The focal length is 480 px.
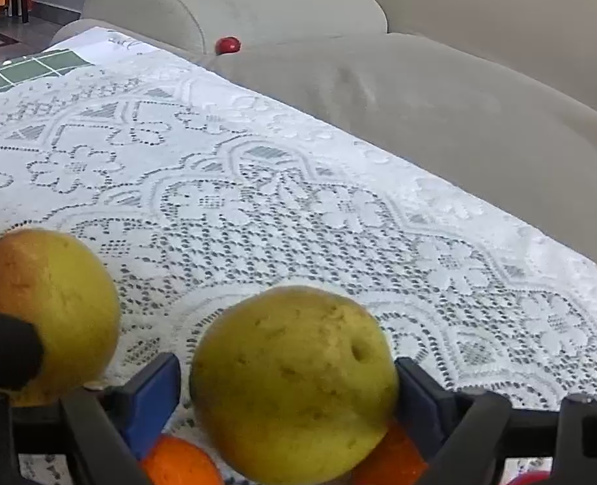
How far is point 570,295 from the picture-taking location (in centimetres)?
29.3

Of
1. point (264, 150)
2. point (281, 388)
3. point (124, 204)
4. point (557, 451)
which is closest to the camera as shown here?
point (557, 451)

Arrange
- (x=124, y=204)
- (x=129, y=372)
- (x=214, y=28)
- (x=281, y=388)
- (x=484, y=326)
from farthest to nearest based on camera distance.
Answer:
(x=214, y=28), (x=124, y=204), (x=484, y=326), (x=129, y=372), (x=281, y=388)

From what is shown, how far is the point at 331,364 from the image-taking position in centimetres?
11.7

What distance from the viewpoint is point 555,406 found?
0.21m

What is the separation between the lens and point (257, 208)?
0.30m

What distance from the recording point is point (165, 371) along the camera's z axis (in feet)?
0.40

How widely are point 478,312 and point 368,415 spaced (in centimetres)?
16.6

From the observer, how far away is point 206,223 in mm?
279

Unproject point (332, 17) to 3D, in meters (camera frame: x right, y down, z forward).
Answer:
(0.067, -0.435, 0.875)

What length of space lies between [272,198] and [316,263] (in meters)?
0.07

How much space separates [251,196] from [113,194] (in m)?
0.09

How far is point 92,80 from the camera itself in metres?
0.44

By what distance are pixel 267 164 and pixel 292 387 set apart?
25.6 centimetres

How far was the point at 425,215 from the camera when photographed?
337 mm

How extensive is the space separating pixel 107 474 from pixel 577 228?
424mm

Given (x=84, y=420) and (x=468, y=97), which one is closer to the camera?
(x=84, y=420)

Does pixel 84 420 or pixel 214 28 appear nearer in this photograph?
pixel 84 420

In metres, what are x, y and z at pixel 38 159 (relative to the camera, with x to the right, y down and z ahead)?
(-0.180, -0.058, 0.302)

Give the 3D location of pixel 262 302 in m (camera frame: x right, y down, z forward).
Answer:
(-0.010, 0.016, 0.132)

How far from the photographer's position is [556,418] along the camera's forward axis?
0.270 ft

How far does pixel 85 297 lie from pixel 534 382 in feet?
0.70

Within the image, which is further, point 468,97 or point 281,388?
point 468,97
